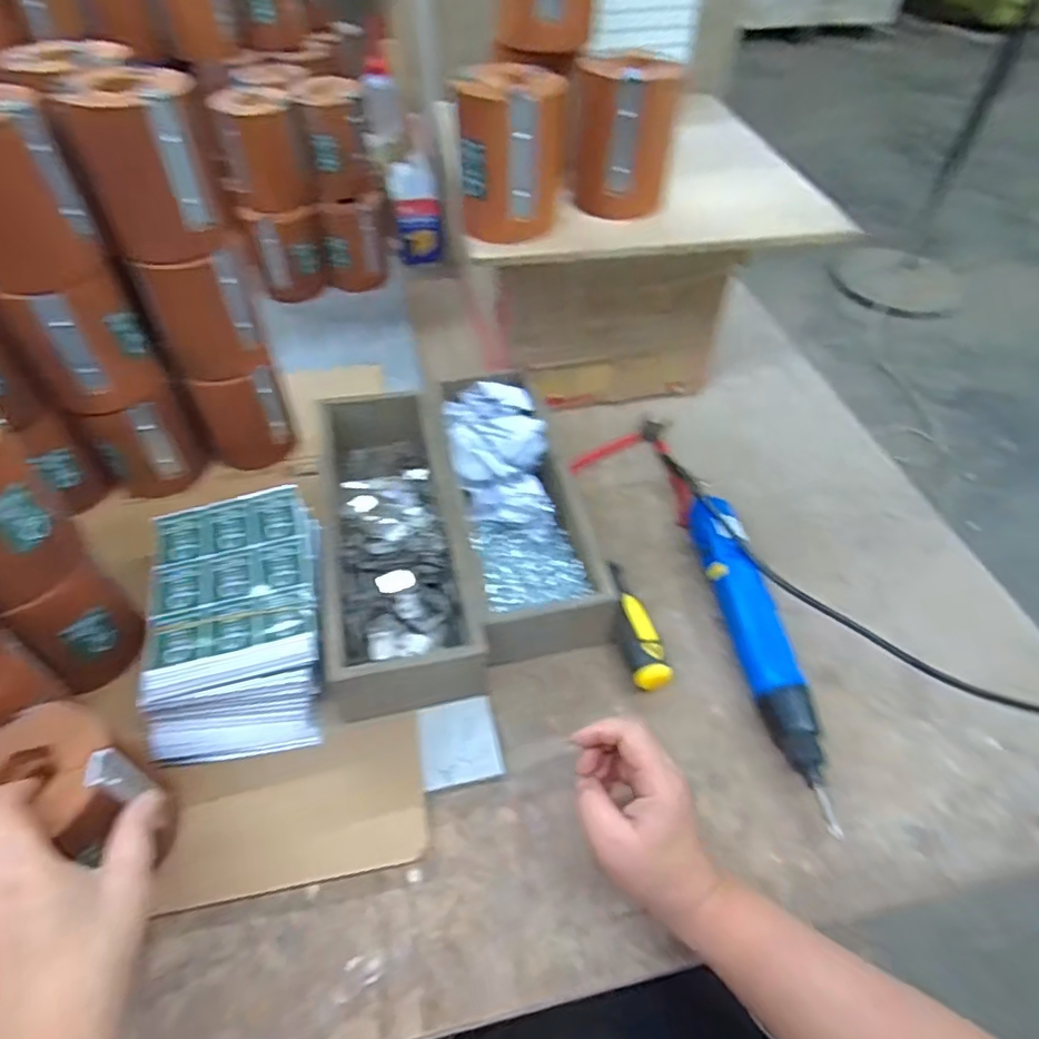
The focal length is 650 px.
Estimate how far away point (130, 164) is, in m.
0.41
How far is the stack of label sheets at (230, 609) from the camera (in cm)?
46.3
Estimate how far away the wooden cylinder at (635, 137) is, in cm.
51.0
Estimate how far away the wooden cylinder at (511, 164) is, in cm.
48.0
